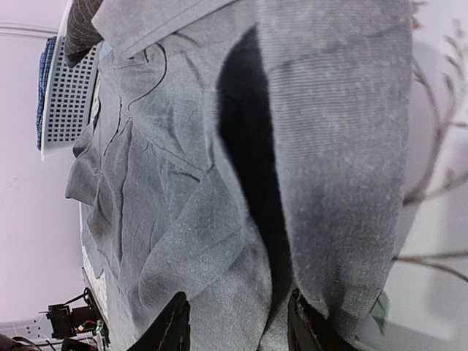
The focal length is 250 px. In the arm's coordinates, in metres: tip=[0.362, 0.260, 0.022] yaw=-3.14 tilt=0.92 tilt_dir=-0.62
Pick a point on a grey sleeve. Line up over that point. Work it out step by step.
Grey sleeve: pixel (337, 55)
Where the gripper would land: (258, 292)
Offset right in the image ~ 0.042 m
Offset up in the image ~ 0.090 m
Image right, in the arm's axes = (cos(yaw), sin(yaw)) = (cos(-3.14), sin(-3.14)) = (-1.000, -0.002)
Image up, in the arm's axes = (-sin(yaw), cos(yaw)) = (0.002, -1.000)
Move = offset right * image right + offset up * image up = 0.042 * (-1.000, -0.002) + 0.090 * (0.002, -1.000) = (-0.042, -0.090) m
Goal = tip + move = (0.362, 0.260) + (-0.042, -0.090) = (0.320, 0.170) m
Length of the move = sqrt((-0.042)**2 + (-0.090)**2) = 0.099 m
Lined up before the move (within 0.02 m)? 0.099 >= 0.02, so no
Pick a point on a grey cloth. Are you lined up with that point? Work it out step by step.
Grey cloth: pixel (189, 172)
Where the gripper would land: (258, 292)
Offset right in the image ~ -0.053 m
Offset up in the image ~ 0.056 m
Image right, in the arm's axes = (cos(yaw), sin(yaw)) = (cos(-3.14), sin(-3.14)) = (-1.000, -0.002)
Image up, in the arm's axes = (-sin(yaw), cos(yaw)) = (0.002, -1.000)
Move = offset right * image right + offset up * image up = -0.053 * (-1.000, -0.002) + 0.056 * (0.002, -1.000) = (0.053, -0.056) m
Goal = tip + move = (0.362, 0.260) + (0.053, -0.056) = (0.415, 0.204) m
Length of the move = sqrt(0.053**2 + (-0.056)**2) = 0.077 m
Lined up (within 0.02 m)? 0.077 >= 0.02, so no
